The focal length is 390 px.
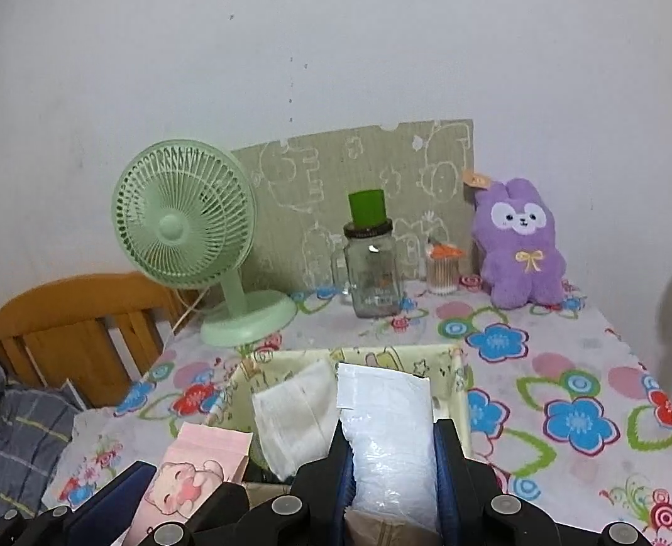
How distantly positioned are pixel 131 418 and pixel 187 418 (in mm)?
99

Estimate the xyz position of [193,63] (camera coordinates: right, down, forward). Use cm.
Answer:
(-27.0, -38.9, 60.2)

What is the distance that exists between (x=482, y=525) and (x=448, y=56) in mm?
657

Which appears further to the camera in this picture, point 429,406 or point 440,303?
point 440,303

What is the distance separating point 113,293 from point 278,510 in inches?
33.00

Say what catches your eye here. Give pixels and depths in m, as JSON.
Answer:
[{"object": "tissue pack", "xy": [391, 450], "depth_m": 0.096}, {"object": "white folded cloth", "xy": [295, 420], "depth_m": 0.269}, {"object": "pink pack", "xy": [188, 474], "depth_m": 0.129}, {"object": "flowered cloth", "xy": [585, 425], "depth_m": 0.294}]

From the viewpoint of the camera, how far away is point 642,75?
0.482 meters

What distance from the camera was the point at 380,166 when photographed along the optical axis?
63.8 centimetres

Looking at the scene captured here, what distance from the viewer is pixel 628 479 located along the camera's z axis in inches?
8.70

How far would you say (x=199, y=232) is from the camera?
478mm

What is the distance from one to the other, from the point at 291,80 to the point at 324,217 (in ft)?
0.829

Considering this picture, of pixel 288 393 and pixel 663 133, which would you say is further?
pixel 663 133

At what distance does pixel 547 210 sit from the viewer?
0.553 meters

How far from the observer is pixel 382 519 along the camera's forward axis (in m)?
0.074

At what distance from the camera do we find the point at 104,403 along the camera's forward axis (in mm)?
896

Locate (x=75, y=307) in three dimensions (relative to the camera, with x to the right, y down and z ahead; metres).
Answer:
(-0.641, 0.054, 0.791)

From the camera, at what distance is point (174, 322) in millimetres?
754

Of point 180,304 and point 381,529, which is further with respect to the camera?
point 180,304
